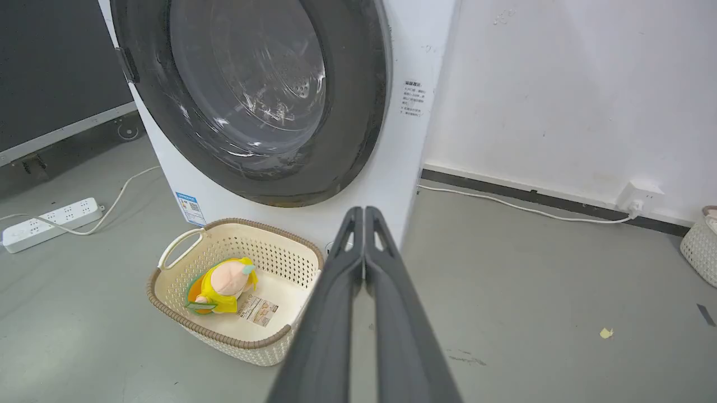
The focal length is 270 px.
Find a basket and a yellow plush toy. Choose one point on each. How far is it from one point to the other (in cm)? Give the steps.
Basket: at (287, 258), depth: about 63.2 cm
Yellow plush toy: at (230, 279), depth: about 52.1 cm
Offset across the image: about 8.3 cm
Depth offset = 63.2 - 52.1 = 11.1 cm
Straight-line distance = sqrt(offset across the image^2 + depth offset^2) = sqrt(8.3^2 + 11.1^2) = 13.9 cm
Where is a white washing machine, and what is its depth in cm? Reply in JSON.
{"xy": [282, 85], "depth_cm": 47.7}
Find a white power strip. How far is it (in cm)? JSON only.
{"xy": [75, 211], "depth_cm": 80.5}
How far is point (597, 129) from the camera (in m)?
0.779
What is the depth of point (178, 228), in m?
0.807
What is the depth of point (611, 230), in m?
0.869
